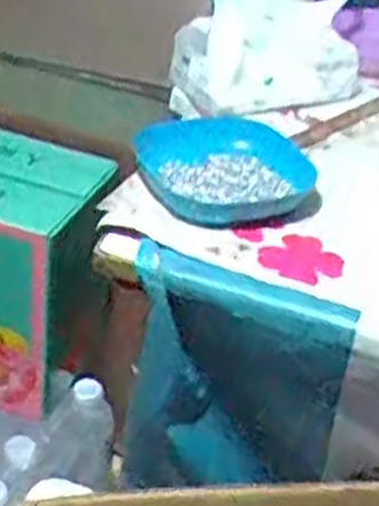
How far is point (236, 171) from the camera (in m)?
0.738
